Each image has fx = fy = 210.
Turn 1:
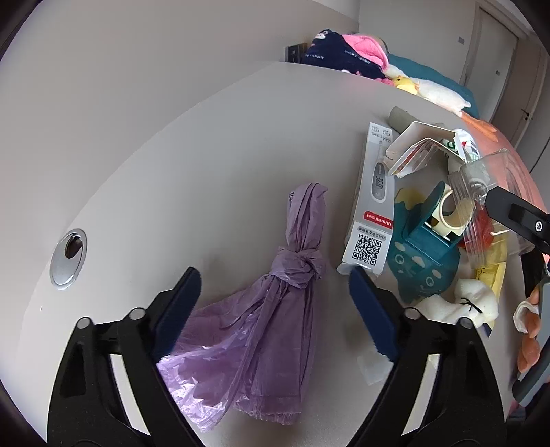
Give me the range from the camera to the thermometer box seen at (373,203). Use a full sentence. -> The depth of the thermometer box seen at (373,203) is 12.8 cm.
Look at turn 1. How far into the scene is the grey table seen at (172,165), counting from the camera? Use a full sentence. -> The camera is separated from the grey table seen at (172,165) by 19.1 cm.
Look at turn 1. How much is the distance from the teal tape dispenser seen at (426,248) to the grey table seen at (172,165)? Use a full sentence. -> As the crow flies, the teal tape dispenser seen at (426,248) to the grey table seen at (172,165) is 23.9 cm.
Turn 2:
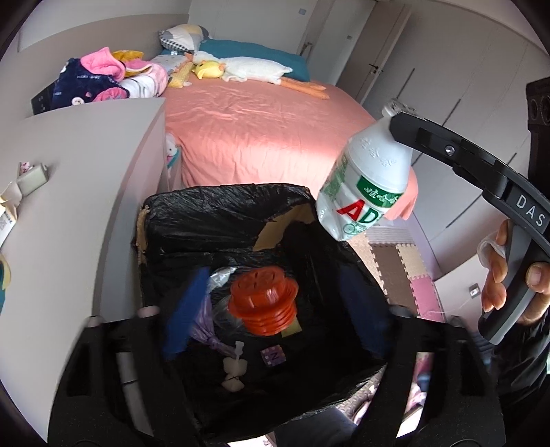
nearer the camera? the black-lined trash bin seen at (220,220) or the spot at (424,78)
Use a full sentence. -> Between the black-lined trash bin seen at (220,220) and the spot at (424,78), the one that comes first in depth is the black-lined trash bin seen at (220,220).
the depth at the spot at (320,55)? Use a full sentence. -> In this image, the depth of the spot at (320,55) is roughly 312.9 cm.
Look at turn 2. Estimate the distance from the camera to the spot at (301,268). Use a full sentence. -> Looking through the camera, the spot at (301,268) is about 49.2 cm away.
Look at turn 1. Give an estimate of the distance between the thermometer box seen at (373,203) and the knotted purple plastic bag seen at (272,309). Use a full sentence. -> The distance from the thermometer box seen at (373,203) to the knotted purple plastic bag seen at (272,309) is 9.0 cm.
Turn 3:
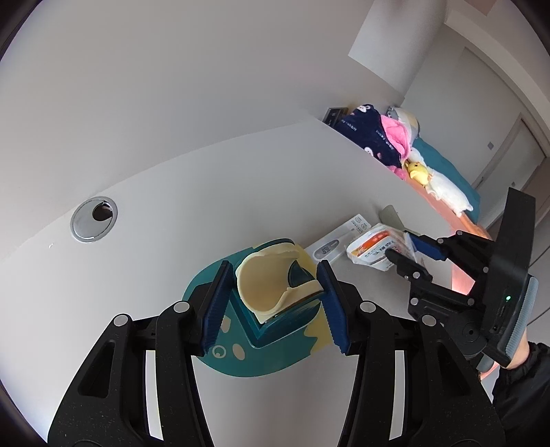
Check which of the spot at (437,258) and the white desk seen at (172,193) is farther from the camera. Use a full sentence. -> Given the spot at (437,258) and the white desk seen at (172,193), the farther one from the lens is the white desk seen at (172,193).
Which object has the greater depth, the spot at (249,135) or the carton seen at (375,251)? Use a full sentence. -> In terms of distance to the camera, between the spot at (249,135) and the carton seen at (375,251) the larger belongs to the spot at (249,135).
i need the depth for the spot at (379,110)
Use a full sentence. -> Seen from the camera, the spot at (379,110) lies at a depth of 125.3 cm.
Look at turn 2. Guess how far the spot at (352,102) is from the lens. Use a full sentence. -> The camera's distance to the spot at (352,102) comes out to 168.6 cm.
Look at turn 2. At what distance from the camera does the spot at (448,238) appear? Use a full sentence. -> The picture puts the spot at (448,238) at a depth of 142.3 cm.
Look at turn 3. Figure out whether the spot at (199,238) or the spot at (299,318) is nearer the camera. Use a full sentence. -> In the comparison between the spot at (299,318) and the spot at (199,238), the closer to the camera is the spot at (299,318).
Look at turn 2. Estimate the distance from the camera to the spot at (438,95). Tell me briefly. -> The spot at (438,95) sits 135.6 cm from the camera.
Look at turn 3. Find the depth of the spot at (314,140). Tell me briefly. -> The depth of the spot at (314,140) is 45.5 cm.
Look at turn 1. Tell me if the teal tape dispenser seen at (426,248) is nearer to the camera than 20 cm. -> Yes
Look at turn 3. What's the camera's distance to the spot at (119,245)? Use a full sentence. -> The camera sees the spot at (119,245) at a depth of 17.1 cm.
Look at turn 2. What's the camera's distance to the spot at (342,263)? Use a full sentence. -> The distance from the camera to the spot at (342,263) is 36.3 cm.
